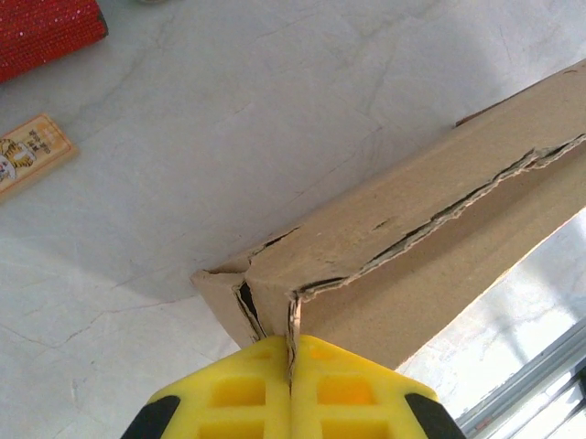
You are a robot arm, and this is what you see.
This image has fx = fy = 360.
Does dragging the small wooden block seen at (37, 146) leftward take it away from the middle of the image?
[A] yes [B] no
A
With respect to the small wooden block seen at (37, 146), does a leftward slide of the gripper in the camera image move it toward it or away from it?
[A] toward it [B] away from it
A
